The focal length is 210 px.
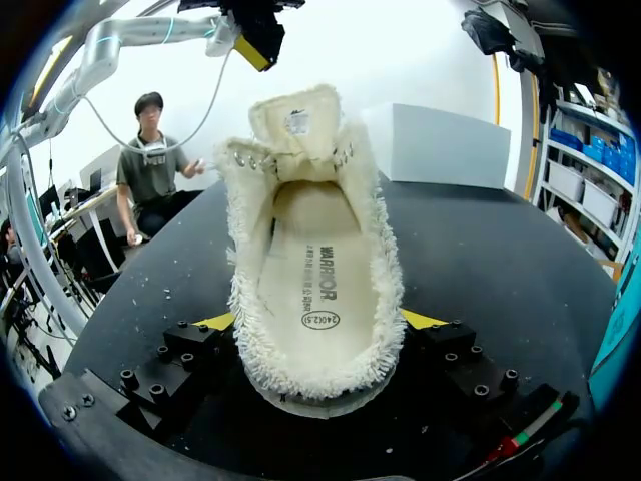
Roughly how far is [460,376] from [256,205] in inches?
5.32

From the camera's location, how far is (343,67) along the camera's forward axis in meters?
1.060

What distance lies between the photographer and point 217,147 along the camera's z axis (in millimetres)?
108

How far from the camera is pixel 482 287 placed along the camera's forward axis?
126 millimetres

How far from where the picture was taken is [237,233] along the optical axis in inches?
3.73

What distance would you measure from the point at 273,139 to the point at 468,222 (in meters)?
0.235

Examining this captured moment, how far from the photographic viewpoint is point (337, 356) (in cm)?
8.0

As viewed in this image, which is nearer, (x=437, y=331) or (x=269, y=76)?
(x=437, y=331)

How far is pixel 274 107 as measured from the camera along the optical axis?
6.18 inches

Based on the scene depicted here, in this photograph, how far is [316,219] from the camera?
0.542 feet

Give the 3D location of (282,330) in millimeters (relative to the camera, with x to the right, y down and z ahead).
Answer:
(-18, 43, 91)

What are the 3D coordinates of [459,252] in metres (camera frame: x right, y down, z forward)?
(0.127, 0.013, 0.168)

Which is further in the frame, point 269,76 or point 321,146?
point 269,76

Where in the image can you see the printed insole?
(305, 282)

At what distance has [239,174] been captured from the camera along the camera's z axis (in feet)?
0.379

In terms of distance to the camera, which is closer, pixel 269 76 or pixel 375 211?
pixel 375 211

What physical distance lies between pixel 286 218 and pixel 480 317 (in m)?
0.162

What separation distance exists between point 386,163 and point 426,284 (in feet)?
0.980
